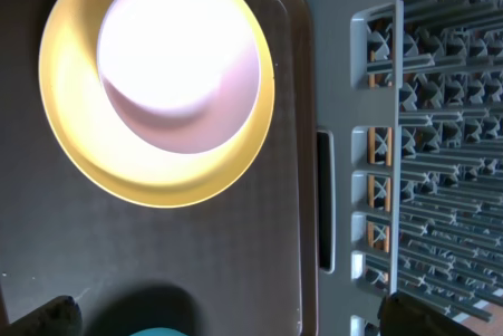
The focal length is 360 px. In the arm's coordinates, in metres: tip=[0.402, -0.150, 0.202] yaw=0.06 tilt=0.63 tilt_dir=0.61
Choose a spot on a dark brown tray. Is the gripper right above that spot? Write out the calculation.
Dark brown tray: at (201, 269)
Going straight down, the gripper lands at: (80, 196)
Offset right in the image ≈ 0.102 m
Offset up in the image ≈ -0.076 m
Image right, in the arm's axes = (cos(yaw), sin(yaw)) = (cos(0.06), sin(0.06)) = (0.998, 0.060)
Image up, in the arm's axes = (-sin(yaw), cos(yaw)) = (-0.060, 0.998)
Move = offset right · image right + offset up · image up = 0.102 · (0.998, 0.060) + (-0.076) · (-0.060, 0.998) = (0.106, -0.070) m
Goal = tip + move = (0.402, -0.150) + (0.106, -0.070) = (0.508, -0.220) m
Length of the move = √(0.106² + (-0.070)²) = 0.127 m
Lined up (within 0.02 m)? 0.127 ≥ 0.02, so no
